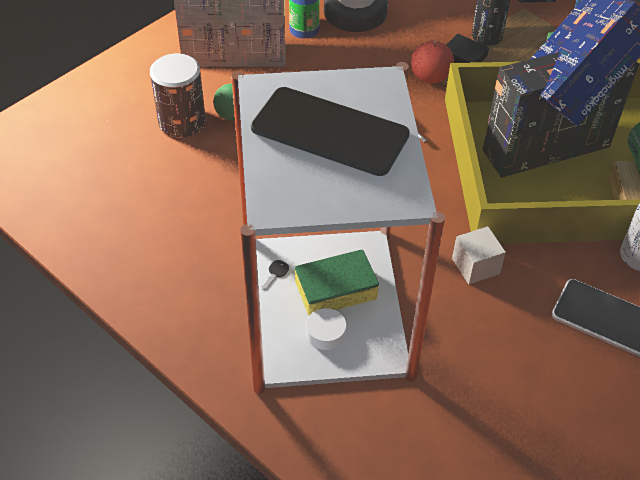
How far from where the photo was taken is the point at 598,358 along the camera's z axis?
119.6 centimetres

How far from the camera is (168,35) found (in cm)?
159.6

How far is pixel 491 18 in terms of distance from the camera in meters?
1.536

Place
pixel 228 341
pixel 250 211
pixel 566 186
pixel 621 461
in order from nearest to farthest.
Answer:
pixel 250 211 → pixel 621 461 → pixel 228 341 → pixel 566 186

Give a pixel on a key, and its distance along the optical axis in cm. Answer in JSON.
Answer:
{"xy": [276, 271], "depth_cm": 126.2}

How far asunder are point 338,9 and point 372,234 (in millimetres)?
479

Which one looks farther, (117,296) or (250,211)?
(117,296)

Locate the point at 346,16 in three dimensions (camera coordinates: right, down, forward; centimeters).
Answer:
(4.5, -37.8, 158.4)

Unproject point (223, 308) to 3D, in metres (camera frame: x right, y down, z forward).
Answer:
(-0.128, 0.091, 1.238)

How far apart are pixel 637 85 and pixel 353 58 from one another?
0.459 m

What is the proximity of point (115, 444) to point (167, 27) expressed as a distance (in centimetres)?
96.2

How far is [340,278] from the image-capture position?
121.6 centimetres

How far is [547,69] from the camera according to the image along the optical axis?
4.253 ft

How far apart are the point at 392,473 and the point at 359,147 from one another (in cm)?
38.7

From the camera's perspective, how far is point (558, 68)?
1279mm

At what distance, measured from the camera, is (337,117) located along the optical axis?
40.01 inches

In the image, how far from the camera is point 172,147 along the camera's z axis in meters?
1.426

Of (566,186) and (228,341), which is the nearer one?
(228,341)
